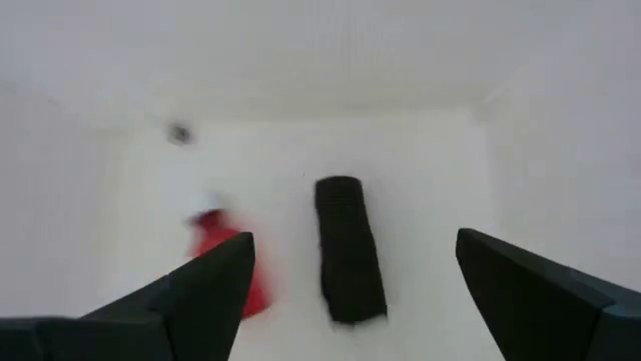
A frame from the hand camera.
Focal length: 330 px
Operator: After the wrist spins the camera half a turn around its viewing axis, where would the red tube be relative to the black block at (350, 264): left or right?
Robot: Right
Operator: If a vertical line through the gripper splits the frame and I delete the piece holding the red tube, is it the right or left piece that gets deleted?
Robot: Left
